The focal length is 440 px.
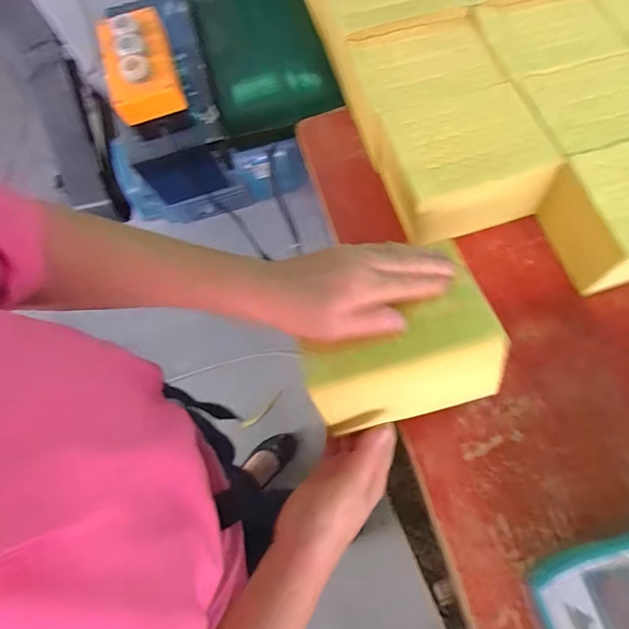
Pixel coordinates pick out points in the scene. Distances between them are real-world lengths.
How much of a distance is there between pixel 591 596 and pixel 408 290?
273mm

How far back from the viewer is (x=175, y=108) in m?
0.523

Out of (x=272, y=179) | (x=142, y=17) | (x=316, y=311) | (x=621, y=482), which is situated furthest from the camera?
(x=272, y=179)

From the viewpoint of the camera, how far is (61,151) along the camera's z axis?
1.360 meters

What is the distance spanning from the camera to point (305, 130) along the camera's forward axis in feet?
1.915

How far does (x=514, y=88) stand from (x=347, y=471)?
1.433 feet

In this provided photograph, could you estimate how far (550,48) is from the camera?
457 mm

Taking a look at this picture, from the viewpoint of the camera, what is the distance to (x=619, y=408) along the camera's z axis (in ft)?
1.386

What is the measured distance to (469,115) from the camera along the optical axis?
44.0 cm

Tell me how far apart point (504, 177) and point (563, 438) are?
266 mm

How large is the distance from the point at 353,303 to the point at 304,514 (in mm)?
173

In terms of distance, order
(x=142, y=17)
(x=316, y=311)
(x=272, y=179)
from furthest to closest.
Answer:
(x=272, y=179), (x=142, y=17), (x=316, y=311)

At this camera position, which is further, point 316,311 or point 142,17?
point 142,17

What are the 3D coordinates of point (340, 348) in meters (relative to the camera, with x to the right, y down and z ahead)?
(0.024, 0.025, 0.363)

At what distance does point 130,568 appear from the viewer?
0.241 metres

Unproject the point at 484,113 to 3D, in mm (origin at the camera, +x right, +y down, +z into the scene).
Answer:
(186, -220, 441)

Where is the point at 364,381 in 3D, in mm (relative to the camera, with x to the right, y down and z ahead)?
(43, 52, 365)

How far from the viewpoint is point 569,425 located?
0.427 meters

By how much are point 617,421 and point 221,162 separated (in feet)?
1.851

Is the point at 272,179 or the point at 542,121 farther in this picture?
the point at 272,179

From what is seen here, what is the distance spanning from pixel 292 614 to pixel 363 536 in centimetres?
100.2

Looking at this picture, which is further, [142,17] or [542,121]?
[142,17]

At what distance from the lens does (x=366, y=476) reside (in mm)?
370
